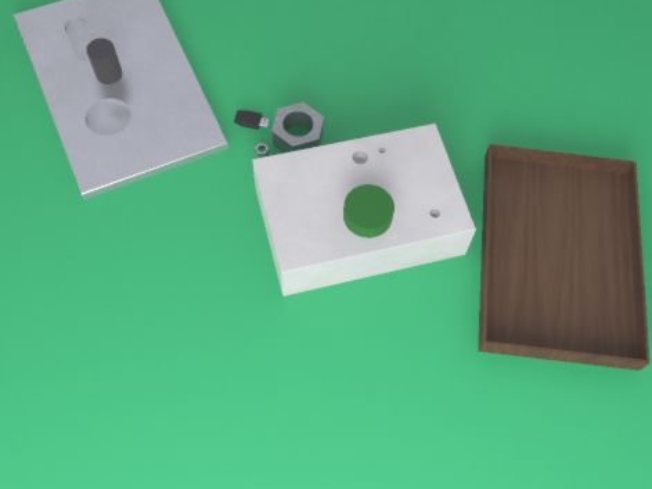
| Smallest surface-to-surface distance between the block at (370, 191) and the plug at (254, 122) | 0.05 metres |
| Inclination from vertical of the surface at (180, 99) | 90° |
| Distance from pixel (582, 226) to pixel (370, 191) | 0.18 metres |
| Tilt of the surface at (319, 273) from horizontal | 90° |
